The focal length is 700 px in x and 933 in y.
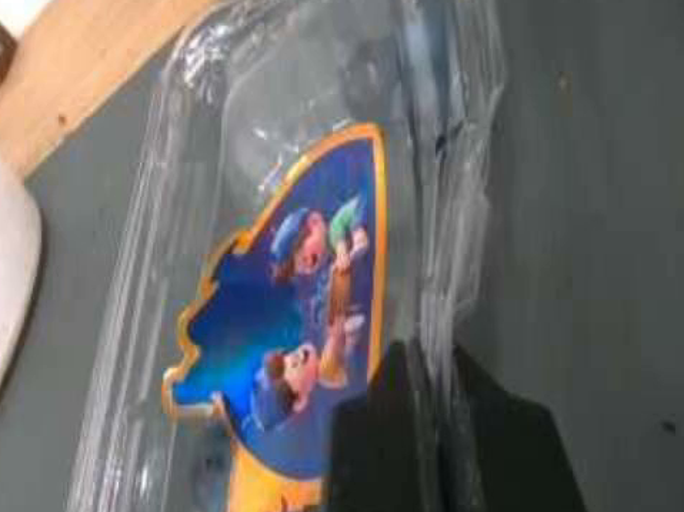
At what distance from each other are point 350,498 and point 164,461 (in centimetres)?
12.4

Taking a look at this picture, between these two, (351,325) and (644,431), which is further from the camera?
(351,325)

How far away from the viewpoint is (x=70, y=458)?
0.237 meters

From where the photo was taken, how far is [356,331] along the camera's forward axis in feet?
0.502

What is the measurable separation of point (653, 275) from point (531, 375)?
27mm

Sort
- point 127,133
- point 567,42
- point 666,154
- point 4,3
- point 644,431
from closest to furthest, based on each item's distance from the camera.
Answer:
point 644,431 → point 666,154 → point 567,42 → point 127,133 → point 4,3

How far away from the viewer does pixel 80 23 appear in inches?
19.76

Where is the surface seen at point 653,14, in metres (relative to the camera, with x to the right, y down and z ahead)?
(0.073, -0.042, 0.165)

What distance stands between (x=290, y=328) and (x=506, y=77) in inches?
3.09

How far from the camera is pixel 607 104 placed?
16.0 centimetres

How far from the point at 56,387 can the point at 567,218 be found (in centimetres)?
20.3

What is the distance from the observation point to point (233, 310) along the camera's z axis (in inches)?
6.83

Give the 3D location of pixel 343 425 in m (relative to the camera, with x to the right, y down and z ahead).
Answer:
(0.000, 0.021, 0.109)

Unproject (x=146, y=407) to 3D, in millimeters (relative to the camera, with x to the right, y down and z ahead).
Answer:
(-64, 37, 223)

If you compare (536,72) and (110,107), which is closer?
(536,72)

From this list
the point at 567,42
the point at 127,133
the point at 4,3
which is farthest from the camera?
the point at 4,3

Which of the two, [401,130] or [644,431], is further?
[401,130]

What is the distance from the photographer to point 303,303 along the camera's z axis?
16.3 centimetres

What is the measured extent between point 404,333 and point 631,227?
49 mm

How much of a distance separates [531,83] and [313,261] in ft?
0.218

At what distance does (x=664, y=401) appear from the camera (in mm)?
118

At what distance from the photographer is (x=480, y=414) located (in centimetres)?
10.9

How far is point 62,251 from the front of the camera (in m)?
0.326
